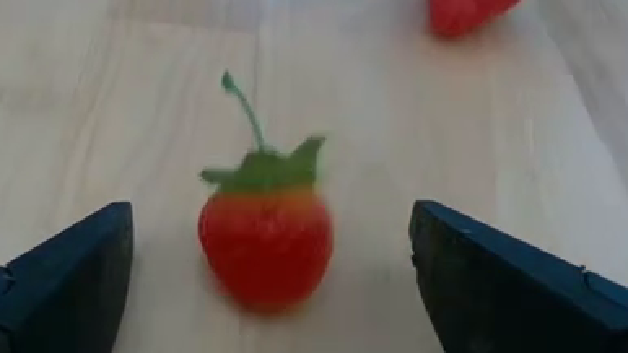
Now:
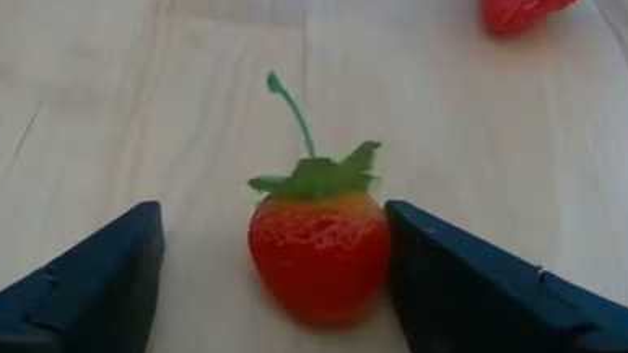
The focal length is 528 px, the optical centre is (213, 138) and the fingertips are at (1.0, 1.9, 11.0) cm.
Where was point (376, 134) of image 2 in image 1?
[322, 129]
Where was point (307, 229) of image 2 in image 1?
[255, 220]
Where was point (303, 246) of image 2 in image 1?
[251, 236]
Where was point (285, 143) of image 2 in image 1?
[236, 140]
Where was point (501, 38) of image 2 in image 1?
[447, 40]
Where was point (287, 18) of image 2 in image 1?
[242, 21]
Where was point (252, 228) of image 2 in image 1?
[203, 219]
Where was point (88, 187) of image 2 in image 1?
[41, 186]
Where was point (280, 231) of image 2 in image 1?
[229, 222]
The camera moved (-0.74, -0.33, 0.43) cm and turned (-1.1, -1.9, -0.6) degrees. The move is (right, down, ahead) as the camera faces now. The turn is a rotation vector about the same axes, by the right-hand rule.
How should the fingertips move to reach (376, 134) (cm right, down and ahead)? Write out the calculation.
In image 1: (322, 129)
Lens distortion: small
Without the rotation = (322, 129) rotated by (1.1, 1.9, 0.6) degrees = (341, 120)
Disparity in x = 341 - 376 = -35 px
Pixels from centre = 341 - 213 = 128 px
Depth = (focal length * move right - pixels from centre * move ahead) / disparity = (528 * (-0.74) - 128 * 0.43) / (-35) = (-390.72 - 55.04) / (-35) = -445.76 / (-35) = 12.7 cm
Right of the camera = (x - centre x) * depth / focal length = (376 - 213) * 12.7 / 528 = 3.9 cm
Down from the camera = (y - centre y) * depth / focal length = (134 - 138) * 12.7 / 528 = -0.1 cm
From the fingertips = (right, down, depth) - fingertips = (3.9, -0.1, 12.7) - (1.0, 1.9, 11.0) = (2.9, -2.0, 1.7) cm
Would the fingertips close on that exact spot? no
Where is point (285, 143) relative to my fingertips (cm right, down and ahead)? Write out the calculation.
In image 1: (236, 140)
Lens distortion: small
Without the rotation = (236, 140) rotated by (1.1, 1.9, 0.6) degrees = (254, 130)
Disparity in x = 254 - 285 = -31 px
Pixels from centre = 254 - 213 = 41 px
Depth = (focal length * move right - pixels from centre * move ahead) / disparity = (528 * (-0.74) - 41 * 0.43) / (-31) = (-390.72 - 17.63) / (-31) = -408.35 / (-31) = 13.2 cm
Right of the camera = (x - centre x) * depth / focal length = (285 - 213) * 13.2 / 528 = 1.8 cm
Down from the camera = (y - centre y) * depth / focal length = (143 - 138) * 13.2 / 528 = 0.1 cm
From the fingertips = (right, down, depth) - fingertips = (1.8, 0.1, 13.2) - (1.0, 1.9, 11.0) = (0.8, -1.8, 2.2) cm
Would the fingertips close on that exact spot? no
